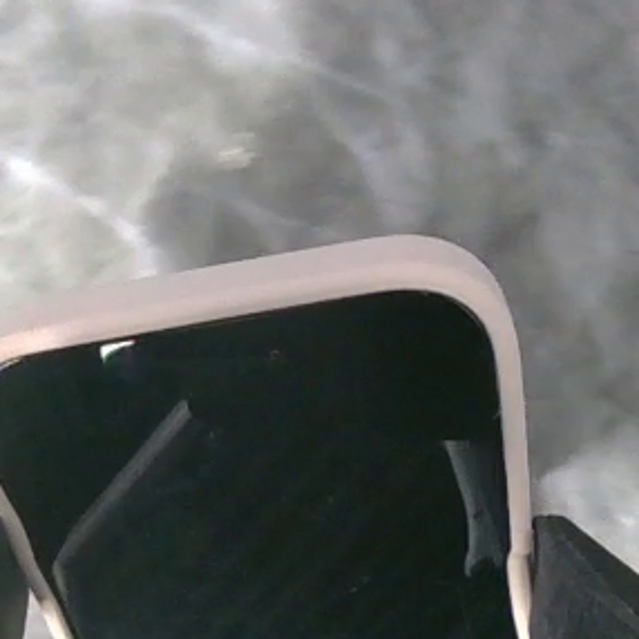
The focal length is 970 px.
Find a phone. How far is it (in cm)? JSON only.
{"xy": [237, 425], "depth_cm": 12.6}
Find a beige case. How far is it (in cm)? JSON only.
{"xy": [401, 262], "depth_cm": 11.6}
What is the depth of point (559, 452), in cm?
16.2
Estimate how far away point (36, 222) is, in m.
0.163
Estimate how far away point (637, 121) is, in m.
0.137
